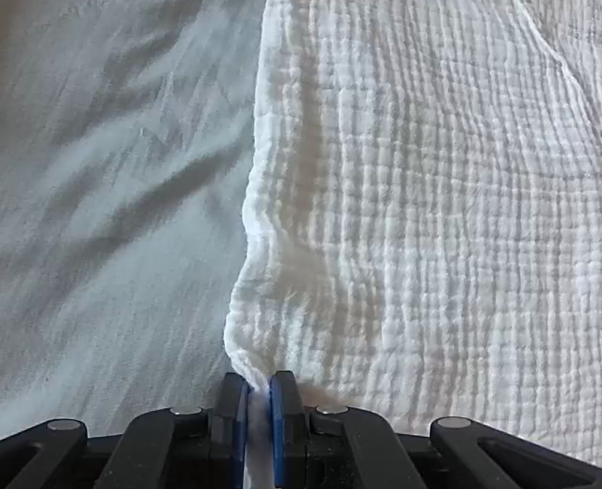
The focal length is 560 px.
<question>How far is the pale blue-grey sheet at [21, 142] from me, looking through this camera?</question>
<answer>roughly 16.4 cm</answer>
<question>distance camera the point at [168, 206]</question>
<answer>roughly 17.0 cm</answer>
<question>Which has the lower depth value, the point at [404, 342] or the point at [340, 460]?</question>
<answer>the point at [340, 460]</answer>
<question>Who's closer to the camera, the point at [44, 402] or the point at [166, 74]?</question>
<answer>the point at [44, 402]</answer>
